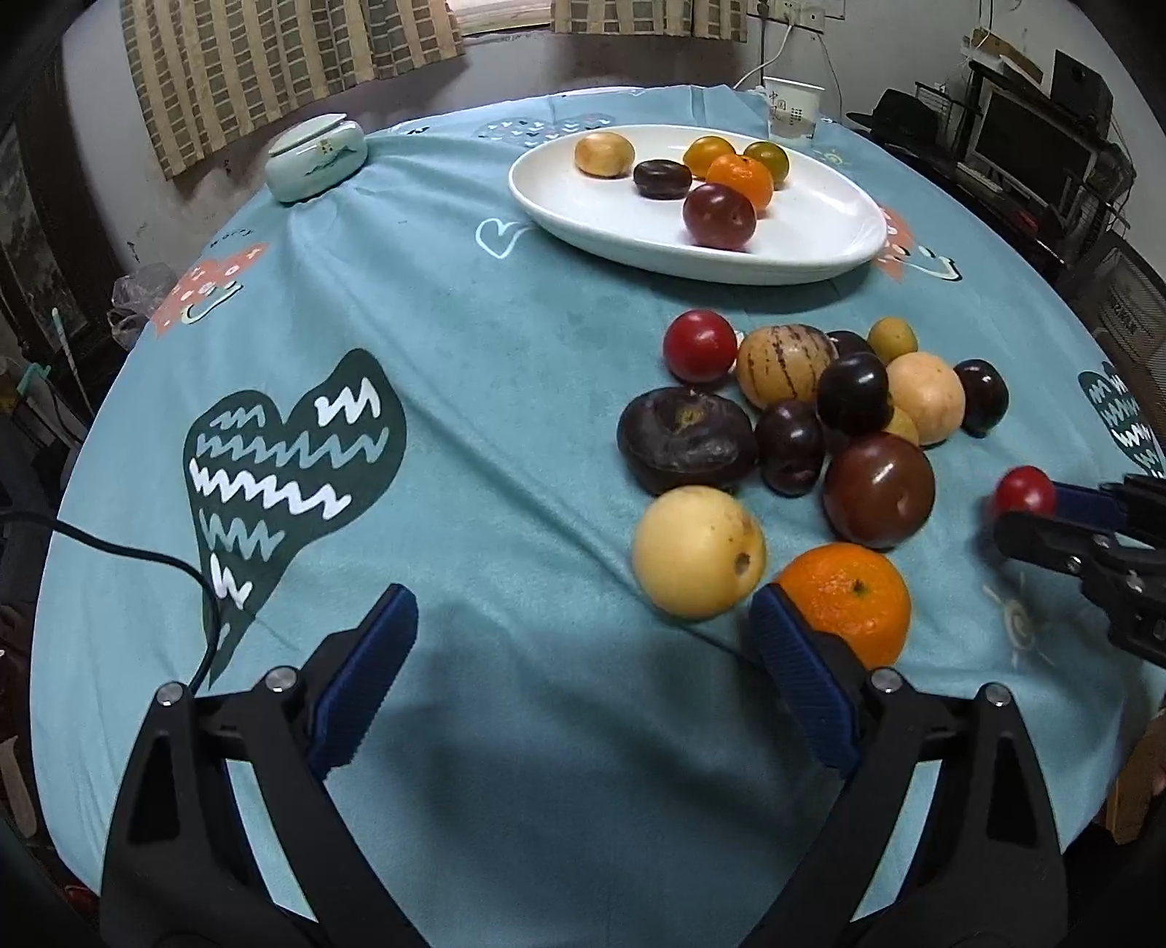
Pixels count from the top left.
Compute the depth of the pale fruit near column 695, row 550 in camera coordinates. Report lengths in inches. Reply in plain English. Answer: The distance between the lens and the pale fruit near column 695, row 550 is 4.3 inches.
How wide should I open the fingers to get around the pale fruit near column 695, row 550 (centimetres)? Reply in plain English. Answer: The real width of the pale fruit near column 695, row 550 is roughly 3.6 centimetres.
